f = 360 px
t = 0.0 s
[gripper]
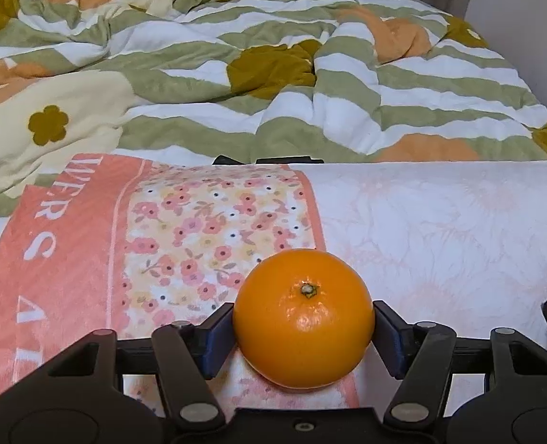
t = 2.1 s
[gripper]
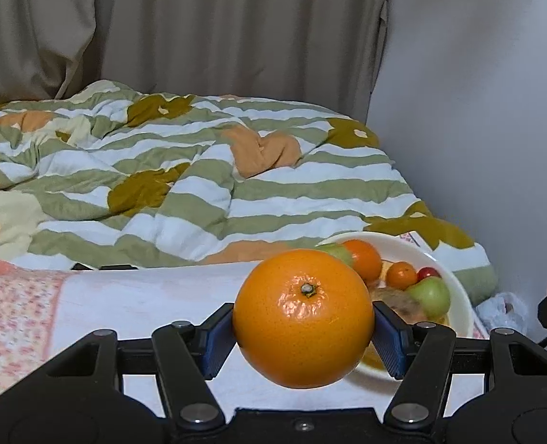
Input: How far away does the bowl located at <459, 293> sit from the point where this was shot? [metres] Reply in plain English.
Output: Estimated at 0.371 m.
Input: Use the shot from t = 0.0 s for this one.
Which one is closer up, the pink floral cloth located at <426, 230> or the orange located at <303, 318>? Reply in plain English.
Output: The orange, it seems.
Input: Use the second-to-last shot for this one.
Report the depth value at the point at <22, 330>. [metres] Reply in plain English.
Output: Roughly 0.139 m from the viewpoint.
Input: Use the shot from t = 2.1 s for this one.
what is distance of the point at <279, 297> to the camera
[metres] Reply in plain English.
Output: 0.123 m or so.
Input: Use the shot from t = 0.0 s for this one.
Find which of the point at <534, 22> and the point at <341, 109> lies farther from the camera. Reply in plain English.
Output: I'd go with the point at <534, 22>.
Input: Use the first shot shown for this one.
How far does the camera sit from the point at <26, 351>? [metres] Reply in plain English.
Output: About 0.135 m from the camera.
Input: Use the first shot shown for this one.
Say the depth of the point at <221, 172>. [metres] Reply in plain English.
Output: I'd estimate 0.232 m.
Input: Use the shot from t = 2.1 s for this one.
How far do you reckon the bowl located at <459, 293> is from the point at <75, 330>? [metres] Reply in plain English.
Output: Looks like 0.422 m.
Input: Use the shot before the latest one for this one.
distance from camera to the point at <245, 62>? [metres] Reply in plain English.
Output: It's about 0.576 m away.
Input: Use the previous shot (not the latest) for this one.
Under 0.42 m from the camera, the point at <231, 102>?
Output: no
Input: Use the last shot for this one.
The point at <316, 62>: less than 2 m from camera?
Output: yes
